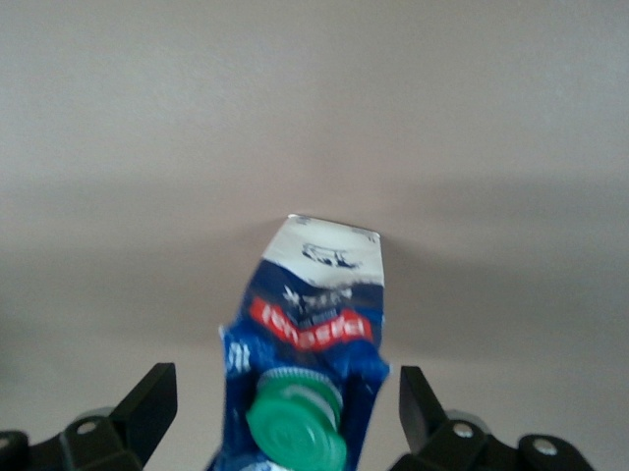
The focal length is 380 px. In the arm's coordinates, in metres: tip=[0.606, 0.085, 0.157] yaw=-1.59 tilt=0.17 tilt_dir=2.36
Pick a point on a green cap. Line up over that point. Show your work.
Green cap: pixel (295, 432)
Where the gripper would land: (291, 375)
Gap right in the picture ≈ 0.010 m
Gap up in the picture ≈ 0.011 m (measured parallel to the ground, though from here the point appears below the landing spot)
Picture right, in the arm's axes = (cos(yaw), sin(yaw)) = (cos(-1.59), sin(-1.59)) = (-0.019, -1.000)
Picture up, in the arm's axes = (-sin(yaw), cos(yaw)) = (1.000, -0.019)
Move = gap right * picture right + gap up * picture up = 0.010 * (-0.019, -1.000) + 0.011 * (1.000, -0.019) = (0.011, -0.010) m
New position = tip + move = (0.606, 0.085) + (0.011, -0.010) = (0.617, 0.075) m
Distance to move = sqrt(0.011^2 + (-0.010)^2) = 0.015 m
Lined up before the move (within 0.02 m)? 0.015 < 0.02, so yes
